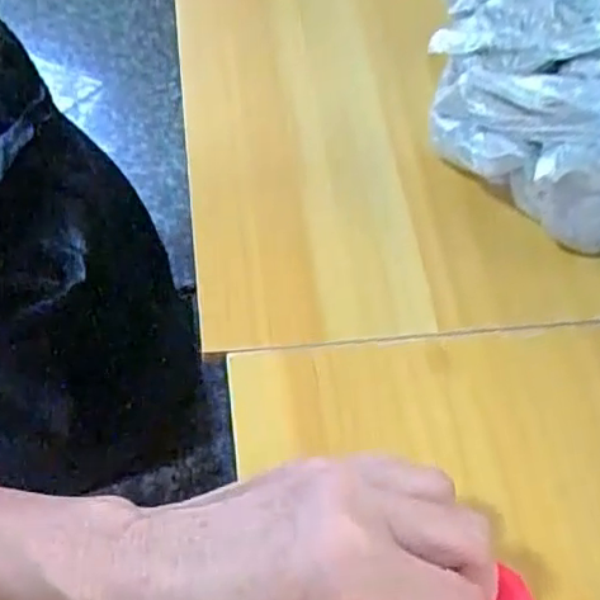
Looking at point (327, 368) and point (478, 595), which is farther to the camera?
point (327, 368)

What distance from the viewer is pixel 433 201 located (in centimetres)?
40.8

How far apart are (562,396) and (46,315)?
0.42 metres

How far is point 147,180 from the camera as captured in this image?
44.35 inches

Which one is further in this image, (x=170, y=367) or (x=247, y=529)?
(x=170, y=367)

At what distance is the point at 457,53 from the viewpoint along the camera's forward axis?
38.8 centimetres

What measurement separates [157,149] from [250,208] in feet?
0.75

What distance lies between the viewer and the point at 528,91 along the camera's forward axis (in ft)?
1.20

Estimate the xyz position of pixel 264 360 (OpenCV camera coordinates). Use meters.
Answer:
(-0.017, 0.028, 0.346)

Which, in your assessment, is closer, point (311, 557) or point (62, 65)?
point (311, 557)

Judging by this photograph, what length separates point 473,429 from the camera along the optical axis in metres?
0.34

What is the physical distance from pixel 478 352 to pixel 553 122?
0.358 feet

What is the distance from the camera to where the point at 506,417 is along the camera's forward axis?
1.109ft

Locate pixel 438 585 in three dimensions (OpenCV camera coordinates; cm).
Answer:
(4.2, 8.8, 23.7)

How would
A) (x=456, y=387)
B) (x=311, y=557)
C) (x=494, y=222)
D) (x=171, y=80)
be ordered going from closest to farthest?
(x=311, y=557), (x=456, y=387), (x=494, y=222), (x=171, y=80)

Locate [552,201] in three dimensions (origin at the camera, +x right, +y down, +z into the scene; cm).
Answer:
(11.4, -4.4, 36.6)

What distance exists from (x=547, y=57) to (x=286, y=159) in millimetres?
910

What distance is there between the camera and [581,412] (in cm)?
34.3

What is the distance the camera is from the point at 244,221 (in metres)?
1.33

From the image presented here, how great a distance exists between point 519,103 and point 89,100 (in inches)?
37.94

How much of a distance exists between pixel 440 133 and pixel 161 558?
248 millimetres

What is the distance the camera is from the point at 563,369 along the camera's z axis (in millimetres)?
350

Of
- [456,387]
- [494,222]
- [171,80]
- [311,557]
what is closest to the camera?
[311,557]
